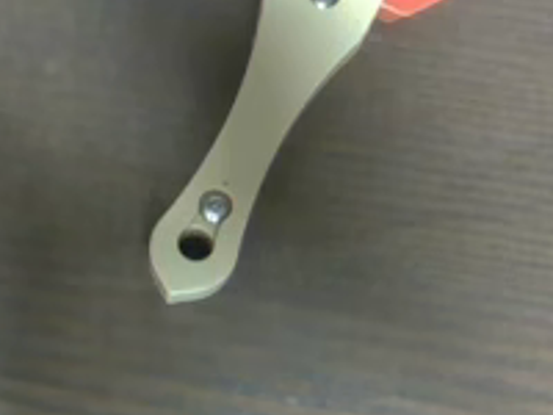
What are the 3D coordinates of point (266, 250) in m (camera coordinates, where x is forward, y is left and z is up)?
(0.272, 0.004, -0.013)

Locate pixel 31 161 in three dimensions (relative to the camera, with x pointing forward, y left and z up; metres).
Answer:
(0.268, 0.075, 0.014)

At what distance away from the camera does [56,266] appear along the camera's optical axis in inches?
10.26

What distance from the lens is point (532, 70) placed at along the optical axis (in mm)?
303

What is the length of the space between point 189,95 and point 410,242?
81 mm

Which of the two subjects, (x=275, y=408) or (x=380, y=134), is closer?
(x=275, y=408)

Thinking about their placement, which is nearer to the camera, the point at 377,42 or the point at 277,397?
the point at 277,397

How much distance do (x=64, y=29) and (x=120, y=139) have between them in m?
0.041

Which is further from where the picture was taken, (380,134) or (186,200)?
(380,134)

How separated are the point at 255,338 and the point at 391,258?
0.048 metres

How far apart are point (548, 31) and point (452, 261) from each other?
0.086m

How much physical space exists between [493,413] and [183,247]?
10.2 centimetres

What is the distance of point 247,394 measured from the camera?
10.21 inches

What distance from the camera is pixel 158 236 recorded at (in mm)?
254

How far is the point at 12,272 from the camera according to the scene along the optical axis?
258mm

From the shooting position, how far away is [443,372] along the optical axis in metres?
0.271

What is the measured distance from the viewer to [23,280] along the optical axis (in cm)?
25.8

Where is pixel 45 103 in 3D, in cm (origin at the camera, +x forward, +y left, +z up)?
(27.4, 7.2, 3.2)

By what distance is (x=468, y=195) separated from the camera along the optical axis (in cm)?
28.7

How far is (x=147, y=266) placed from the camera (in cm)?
26.5

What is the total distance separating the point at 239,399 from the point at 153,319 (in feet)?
0.112
